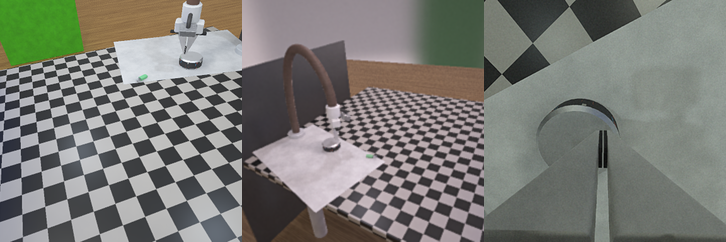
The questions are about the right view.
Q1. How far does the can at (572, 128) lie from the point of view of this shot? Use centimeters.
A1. Around 12.4 centimeters

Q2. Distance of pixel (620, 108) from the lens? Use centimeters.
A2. Around 15.5 centimeters

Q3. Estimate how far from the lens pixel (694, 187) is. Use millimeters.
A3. Around 202 millimeters

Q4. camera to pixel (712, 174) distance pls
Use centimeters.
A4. Around 19.3 centimeters

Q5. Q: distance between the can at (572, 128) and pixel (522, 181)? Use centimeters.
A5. Around 13.9 centimeters

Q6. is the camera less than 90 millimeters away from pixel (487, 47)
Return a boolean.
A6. False

